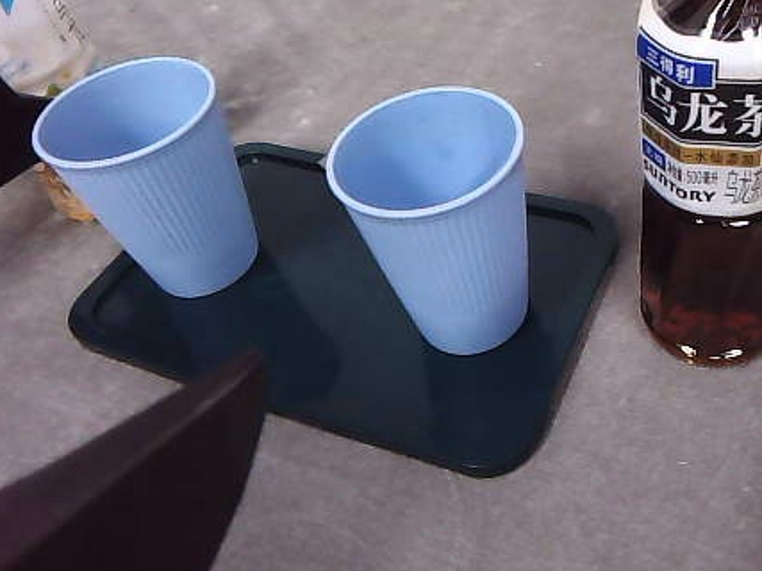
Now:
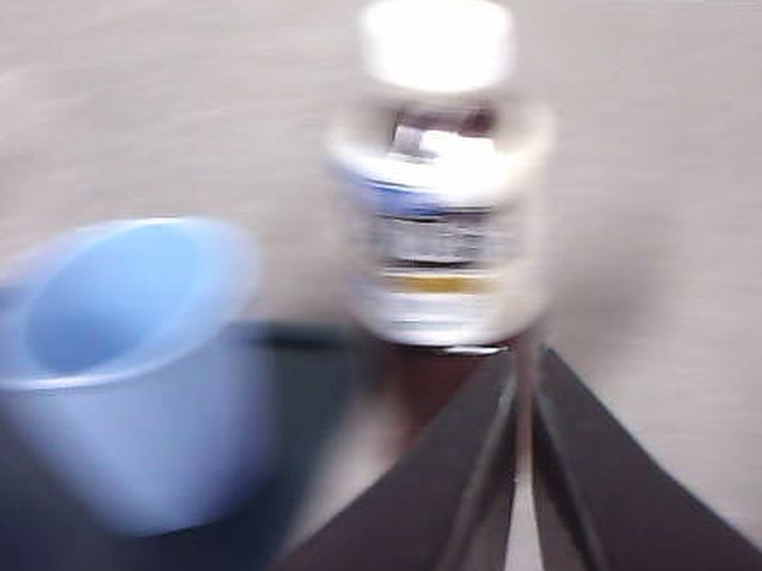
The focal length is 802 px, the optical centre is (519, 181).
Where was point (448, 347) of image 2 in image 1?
[715, 217]
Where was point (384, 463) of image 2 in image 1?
[629, 323]
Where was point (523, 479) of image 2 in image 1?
[760, 353]
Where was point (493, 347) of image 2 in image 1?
[752, 220]
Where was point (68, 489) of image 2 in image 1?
[368, 314]
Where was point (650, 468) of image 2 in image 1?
on the gripper
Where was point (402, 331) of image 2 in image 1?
[669, 197]
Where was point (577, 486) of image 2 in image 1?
on the gripper
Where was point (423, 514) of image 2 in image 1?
on the gripper
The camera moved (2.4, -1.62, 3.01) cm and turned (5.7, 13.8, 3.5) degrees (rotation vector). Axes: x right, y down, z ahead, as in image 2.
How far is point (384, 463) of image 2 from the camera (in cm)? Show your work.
In image 1: (629, 323)
Lens distortion: small
With the camera's turn undone = (629, 323) rotated by (-5.7, -13.8, -3.5) degrees = (446, 405)
Disparity in x = 446 - 384 = 62 px
Pixels from centre = 446 - 519 = -73 px
Depth = (focal length * move right - pixels from centre * move ahead) / disparity = (802 * 2.4 - (-73) * 3.01) / 62 = (1924.8 - (-219.73)) / 62 = 2144.53 / 62 = 34.6 cm
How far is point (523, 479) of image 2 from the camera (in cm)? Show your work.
In image 1: (760, 353)
Lens distortion: small
With the camera's turn undone = (760, 353) rotated by (-5.7, -13.8, -3.5) degrees = (576, 420)
Disparity in y = 420 - 479 = -59 px
Pixels from centre = 420 - 181 = 239 px
Depth = (focal length * move down - pixels from centre * move ahead) / disparity = (802 * (-1.62) - 239 * 3.01) / (-59) = (-1299.24 - 719.39) / (-59) = -2018.63 / (-59) = 34.2 cm
